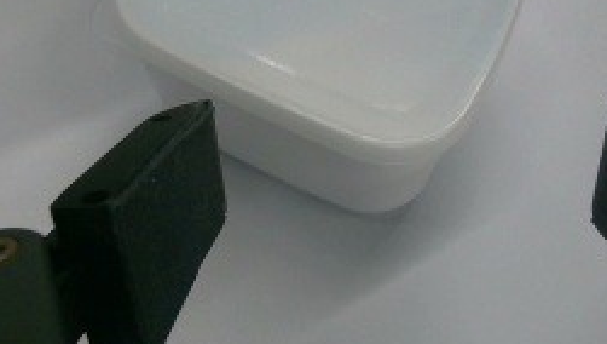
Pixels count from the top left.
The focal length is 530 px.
From where the picture was taken, pixel (272, 156) is about 7.5 in away.
The 3D distance between pixel (555, 282) and pixel (272, 156) comes to 4.6 in.
The distance of pixel (347, 340) from pixel (496, 117) is about 4.6 in.
From the camera, pixel (496, 117) is more distant than pixel (584, 330) by 1.6 in.
